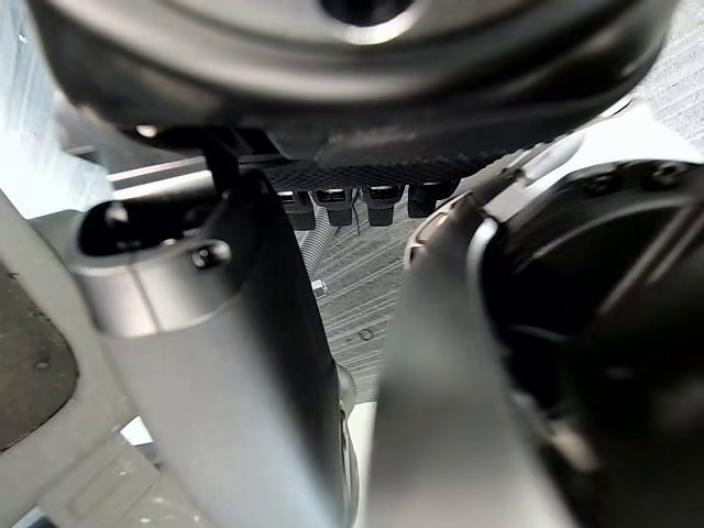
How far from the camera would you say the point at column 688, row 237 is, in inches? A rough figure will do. Somewhere near 4 inches.
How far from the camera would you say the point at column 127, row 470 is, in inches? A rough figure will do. Somewhere near 7 inches.
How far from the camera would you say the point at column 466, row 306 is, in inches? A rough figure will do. Somewhere near 3 inches.
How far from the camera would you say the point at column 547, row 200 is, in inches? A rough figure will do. Somewhere near 5 inches.
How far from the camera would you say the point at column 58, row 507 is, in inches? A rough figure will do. Somewhere near 6 inches.
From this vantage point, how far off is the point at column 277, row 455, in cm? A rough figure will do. The point at column 277, row 455 sits about 6 centimetres away.
